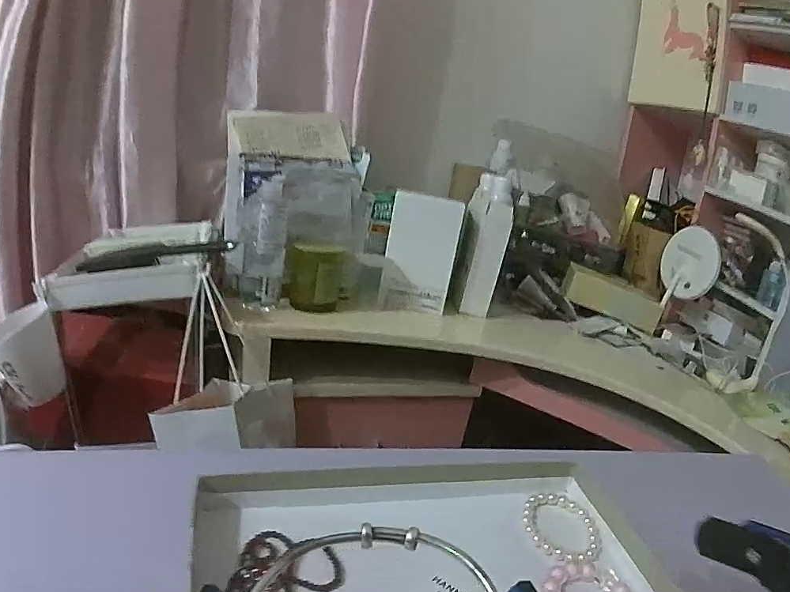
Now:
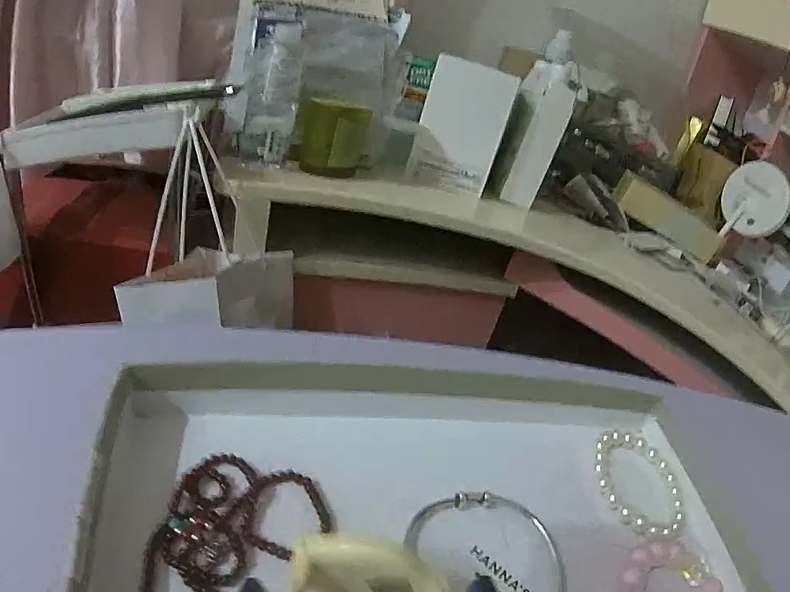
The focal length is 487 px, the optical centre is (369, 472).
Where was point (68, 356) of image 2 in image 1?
[146, 470]
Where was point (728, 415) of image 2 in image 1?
[654, 466]
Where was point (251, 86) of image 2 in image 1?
[245, 236]
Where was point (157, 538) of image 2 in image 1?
[233, 581]
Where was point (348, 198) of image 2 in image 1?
[333, 331]
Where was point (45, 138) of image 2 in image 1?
[83, 286]
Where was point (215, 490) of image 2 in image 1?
[266, 552]
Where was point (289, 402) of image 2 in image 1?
[307, 496]
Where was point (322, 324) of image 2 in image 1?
[320, 440]
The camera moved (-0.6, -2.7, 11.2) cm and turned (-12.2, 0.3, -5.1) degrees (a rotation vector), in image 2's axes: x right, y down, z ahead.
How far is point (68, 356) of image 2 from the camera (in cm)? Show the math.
Same point in image 1: (146, 470)
Lens distortion: too large to triangulate
Estimated depth ≈ 21.9 cm
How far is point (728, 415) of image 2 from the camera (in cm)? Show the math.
Same point in image 1: (654, 466)
Lens distortion: too large to triangulate
Estimated depth ≈ 33.2 cm
